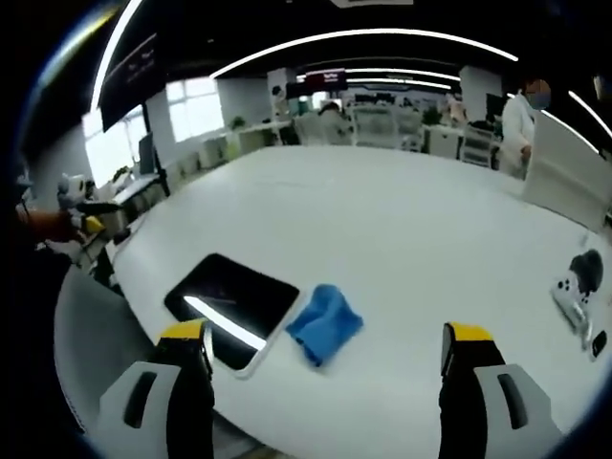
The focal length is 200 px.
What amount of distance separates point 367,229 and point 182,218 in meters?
0.57

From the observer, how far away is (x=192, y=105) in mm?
3747

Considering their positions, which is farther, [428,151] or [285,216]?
[428,151]

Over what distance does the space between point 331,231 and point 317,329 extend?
0.24 metres

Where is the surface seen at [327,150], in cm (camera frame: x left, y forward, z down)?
(-5.8, 104.7, -46.4)

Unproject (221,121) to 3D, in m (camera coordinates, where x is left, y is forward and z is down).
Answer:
(2.719, 4.622, -3.205)

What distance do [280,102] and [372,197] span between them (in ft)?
16.27

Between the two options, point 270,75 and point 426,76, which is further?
point 270,75

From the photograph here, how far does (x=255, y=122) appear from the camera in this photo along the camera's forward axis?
5468 millimetres

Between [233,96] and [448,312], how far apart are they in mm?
6691

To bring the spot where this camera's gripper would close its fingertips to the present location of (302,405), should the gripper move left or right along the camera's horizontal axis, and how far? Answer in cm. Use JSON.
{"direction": "left", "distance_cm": 2.7}

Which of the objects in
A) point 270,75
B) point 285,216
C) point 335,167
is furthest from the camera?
point 270,75

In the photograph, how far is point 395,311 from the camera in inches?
10.08

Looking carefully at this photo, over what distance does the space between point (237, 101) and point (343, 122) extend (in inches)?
180.04

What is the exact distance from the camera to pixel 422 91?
3808 mm

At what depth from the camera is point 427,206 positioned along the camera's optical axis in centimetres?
47.8

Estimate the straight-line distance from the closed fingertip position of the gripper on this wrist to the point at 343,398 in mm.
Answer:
134

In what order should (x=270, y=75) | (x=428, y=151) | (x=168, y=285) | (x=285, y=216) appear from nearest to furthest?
(x=168, y=285) → (x=285, y=216) → (x=428, y=151) → (x=270, y=75)

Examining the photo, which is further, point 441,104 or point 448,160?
point 441,104

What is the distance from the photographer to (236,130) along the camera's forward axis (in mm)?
4018

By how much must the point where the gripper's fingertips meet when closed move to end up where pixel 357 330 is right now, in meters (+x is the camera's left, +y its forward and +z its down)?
(-0.041, 0.113, 0.071)

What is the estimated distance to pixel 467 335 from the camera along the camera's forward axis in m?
0.07

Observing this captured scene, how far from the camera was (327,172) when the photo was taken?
2.391ft

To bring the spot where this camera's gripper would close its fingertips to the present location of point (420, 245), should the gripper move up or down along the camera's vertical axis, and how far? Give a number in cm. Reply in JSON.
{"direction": "up", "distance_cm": 3.4}

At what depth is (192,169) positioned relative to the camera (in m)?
4.32

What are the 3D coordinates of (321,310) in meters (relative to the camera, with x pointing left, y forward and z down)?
(-0.006, 0.256, 0.101)

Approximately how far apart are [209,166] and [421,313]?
5329mm
